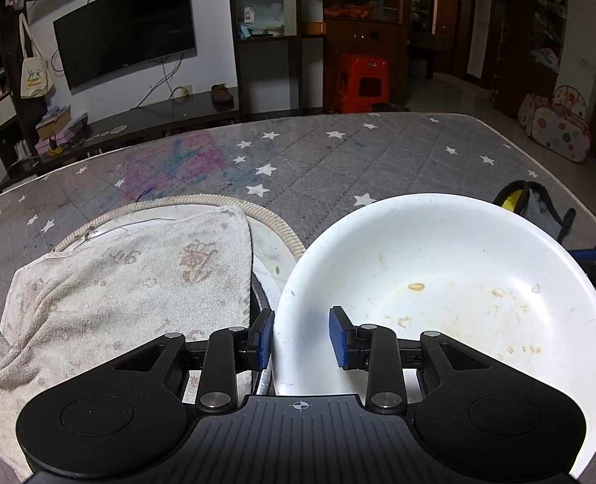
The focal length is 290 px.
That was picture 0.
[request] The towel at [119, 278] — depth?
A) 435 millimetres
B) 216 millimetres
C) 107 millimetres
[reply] B
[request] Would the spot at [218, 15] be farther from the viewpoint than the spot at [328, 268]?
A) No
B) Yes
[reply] B
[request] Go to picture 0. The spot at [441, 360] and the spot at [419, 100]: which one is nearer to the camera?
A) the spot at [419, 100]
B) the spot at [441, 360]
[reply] B
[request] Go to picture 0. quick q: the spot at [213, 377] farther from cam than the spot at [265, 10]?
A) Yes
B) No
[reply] B
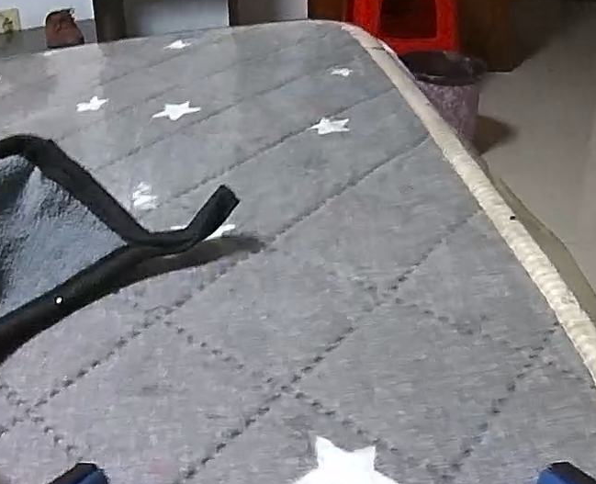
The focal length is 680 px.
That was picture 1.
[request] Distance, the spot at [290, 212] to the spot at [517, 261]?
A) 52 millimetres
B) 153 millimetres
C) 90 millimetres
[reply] C
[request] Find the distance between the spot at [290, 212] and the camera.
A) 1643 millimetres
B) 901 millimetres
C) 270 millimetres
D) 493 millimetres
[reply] C
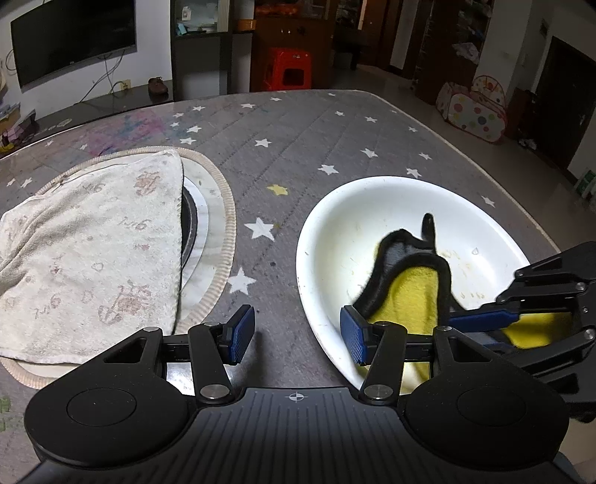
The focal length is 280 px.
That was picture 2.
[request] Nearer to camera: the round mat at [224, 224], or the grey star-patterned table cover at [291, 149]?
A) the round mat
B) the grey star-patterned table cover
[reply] A
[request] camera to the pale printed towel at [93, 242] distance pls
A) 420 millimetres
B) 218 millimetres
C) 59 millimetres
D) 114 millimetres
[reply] B
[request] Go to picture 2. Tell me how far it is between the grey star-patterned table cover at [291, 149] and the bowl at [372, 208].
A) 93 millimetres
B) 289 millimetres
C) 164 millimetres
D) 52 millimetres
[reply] C
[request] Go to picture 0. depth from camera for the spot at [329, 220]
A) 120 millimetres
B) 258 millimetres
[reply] B
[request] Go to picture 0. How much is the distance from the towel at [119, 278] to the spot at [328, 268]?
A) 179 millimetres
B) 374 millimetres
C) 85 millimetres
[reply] A
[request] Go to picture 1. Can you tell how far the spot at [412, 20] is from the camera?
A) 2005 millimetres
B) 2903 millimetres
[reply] A
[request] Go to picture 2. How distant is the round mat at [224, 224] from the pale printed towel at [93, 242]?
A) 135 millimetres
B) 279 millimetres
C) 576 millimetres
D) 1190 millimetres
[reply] A
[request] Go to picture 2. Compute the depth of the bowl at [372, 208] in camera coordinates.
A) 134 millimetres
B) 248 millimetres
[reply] B
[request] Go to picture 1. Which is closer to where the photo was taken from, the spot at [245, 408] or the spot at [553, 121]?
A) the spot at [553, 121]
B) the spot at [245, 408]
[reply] B
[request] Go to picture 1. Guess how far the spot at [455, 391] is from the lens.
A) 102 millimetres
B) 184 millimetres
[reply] B
